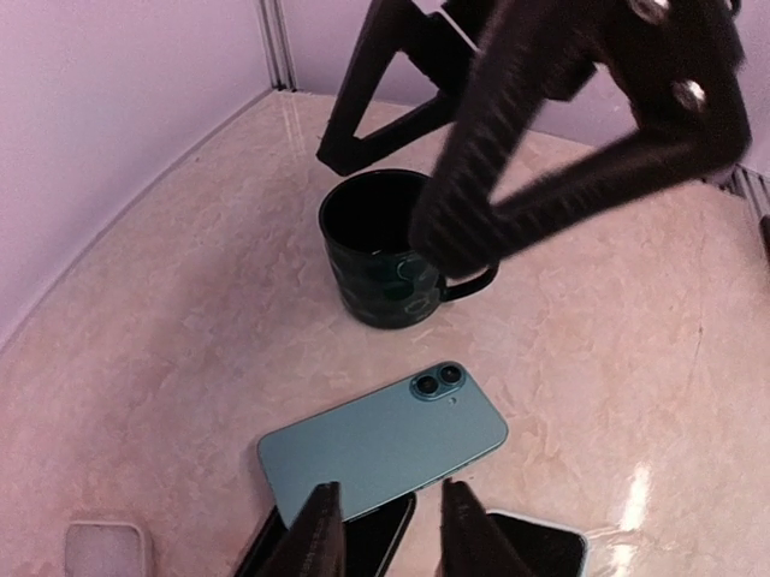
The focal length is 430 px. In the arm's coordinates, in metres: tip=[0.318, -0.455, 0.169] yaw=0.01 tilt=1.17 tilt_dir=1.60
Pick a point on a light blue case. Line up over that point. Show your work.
Light blue case: at (391, 441)
Going straight down, the gripper lands at: (407, 555)
Offset right in the picture ≈ -0.006 m
Offset up in the picture ≈ 0.068 m
Picture right, in the arm's axes = (cos(yaw), sin(yaw)) = (cos(0.01), sin(0.01)) = (1.000, 0.010)
Picture up, in the arm's axes = (-sin(yaw), cos(yaw)) = (-0.010, 1.000)
Move = offset right * picture right + offset up * picture up = -0.006 * (1.000, 0.010) + 0.068 * (-0.010, 1.000) = (-0.007, 0.068) m
New position = tip + move = (0.318, -0.455) + (-0.007, 0.068) = (0.311, -0.387) m
Distance to move = sqrt((-0.007)^2 + 0.068^2) = 0.068 m
Lined up to begin with (within 0.02 m)? 0.068 >= 0.02, so no
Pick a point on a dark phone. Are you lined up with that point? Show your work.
Dark phone: at (373, 534)
Going straight down, the gripper lands at: (407, 555)
Offset right in the picture ≈ -0.018 m
Offset up in the picture ≈ 0.012 m
Picture right, in the arm's axes = (cos(yaw), sin(yaw)) = (cos(0.01), sin(0.01)) = (1.000, 0.010)
Picture up, in the arm's axes = (-sin(yaw), cos(yaw)) = (-0.010, 1.000)
Move = offset right * picture right + offset up * picture up = -0.018 * (1.000, 0.010) + 0.012 * (-0.010, 1.000) = (-0.018, 0.012) m
New position = tip + move = (0.318, -0.455) + (-0.018, 0.012) = (0.300, -0.443) m
Distance to move = sqrt((-0.018)^2 + 0.012^2) = 0.022 m
Lined up (within 0.02 m)? 0.022 >= 0.02, so no
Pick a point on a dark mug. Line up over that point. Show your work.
Dark mug: at (391, 289)
Going straight down, the gripper lands at: (407, 555)
Offset right in the picture ≈ -0.001 m
Offset up in the picture ≈ 0.155 m
Picture right, in the arm's axes = (cos(yaw), sin(yaw)) = (cos(0.01), sin(0.01)) = (1.000, 0.010)
Picture up, in the arm's axes = (-sin(yaw), cos(yaw)) = (-0.010, 1.000)
Move = offset right * picture right + offset up * picture up = -0.001 * (1.000, 0.010) + 0.155 * (-0.010, 1.000) = (-0.003, 0.155) m
New position = tip + move = (0.318, -0.455) + (-0.003, 0.155) = (0.315, -0.300) m
Distance to move = sqrt((-0.003)^2 + 0.155^2) = 0.155 m
Lined up to begin with (within 0.02 m)? 0.155 >= 0.02, so no
